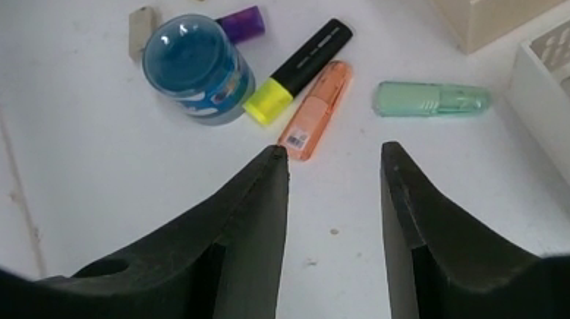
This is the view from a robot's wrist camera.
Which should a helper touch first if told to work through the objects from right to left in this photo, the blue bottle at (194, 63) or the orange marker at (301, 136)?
the orange marker
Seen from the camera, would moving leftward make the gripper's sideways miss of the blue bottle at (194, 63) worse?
no
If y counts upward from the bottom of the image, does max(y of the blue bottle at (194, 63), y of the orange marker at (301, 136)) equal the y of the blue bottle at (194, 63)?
yes
